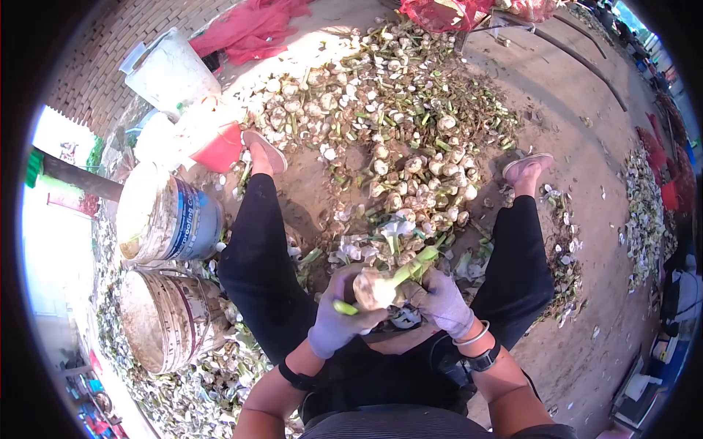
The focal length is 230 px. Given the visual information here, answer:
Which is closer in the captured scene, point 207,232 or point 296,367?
point 296,367

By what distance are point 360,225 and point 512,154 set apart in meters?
0.680

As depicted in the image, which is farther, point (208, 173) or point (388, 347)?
point (208, 173)

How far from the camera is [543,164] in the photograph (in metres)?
0.663

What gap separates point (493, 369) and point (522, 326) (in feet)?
0.618

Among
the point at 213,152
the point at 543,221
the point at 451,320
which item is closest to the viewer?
the point at 451,320

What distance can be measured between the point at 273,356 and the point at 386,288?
1.169ft

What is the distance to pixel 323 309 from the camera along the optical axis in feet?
1.023

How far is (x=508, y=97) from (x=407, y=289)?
1.082 metres

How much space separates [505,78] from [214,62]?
1.709 metres

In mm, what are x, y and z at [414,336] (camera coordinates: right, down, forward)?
(126, 306, 559)

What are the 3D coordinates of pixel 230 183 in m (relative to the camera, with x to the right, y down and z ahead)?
(-0.555, -0.169, 0.785)

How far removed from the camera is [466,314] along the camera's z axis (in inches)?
11.43

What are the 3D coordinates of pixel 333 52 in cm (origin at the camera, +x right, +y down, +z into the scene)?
(-16.7, -83.9, 85.0)

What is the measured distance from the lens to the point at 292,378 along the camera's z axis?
296 millimetres

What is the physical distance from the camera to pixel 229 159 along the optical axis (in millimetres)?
736

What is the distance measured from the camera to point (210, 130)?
59.4 cm

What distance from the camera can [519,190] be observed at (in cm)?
64.0

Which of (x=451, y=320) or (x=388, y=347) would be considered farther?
(x=388, y=347)

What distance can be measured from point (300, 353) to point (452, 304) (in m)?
0.243

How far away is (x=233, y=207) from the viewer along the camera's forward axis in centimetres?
77.4

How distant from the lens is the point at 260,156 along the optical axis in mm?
685

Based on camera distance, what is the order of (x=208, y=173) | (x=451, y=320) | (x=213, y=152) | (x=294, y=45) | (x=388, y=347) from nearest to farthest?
1. (x=451, y=320)
2. (x=388, y=347)
3. (x=213, y=152)
4. (x=208, y=173)
5. (x=294, y=45)
